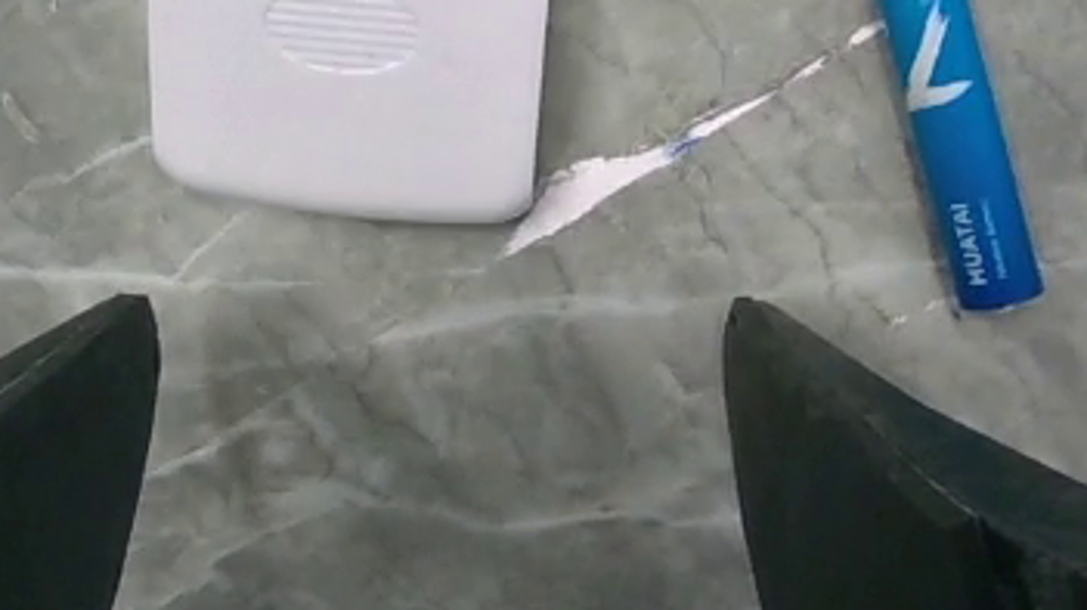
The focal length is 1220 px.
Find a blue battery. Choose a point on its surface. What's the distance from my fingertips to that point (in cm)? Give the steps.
Where the fingertips would meet: at (433, 331), depth ≈ 14.9 cm
Blue battery: at (927, 1), depth ≈ 14.6 cm
Forward = object depth − fingertip depth = 14.6 − 14.9 = -0.3 cm
Right of the fingertips ≈ 5.9 cm
Down from the fingertips ≈ -4.0 cm
Straight-line distance = √(forward² + right² + down²) = √((-0.3)² + 5.9² + (-4.0)²) = 7.1 cm
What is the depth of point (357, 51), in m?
0.15
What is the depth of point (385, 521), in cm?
16.6
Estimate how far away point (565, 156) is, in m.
0.16
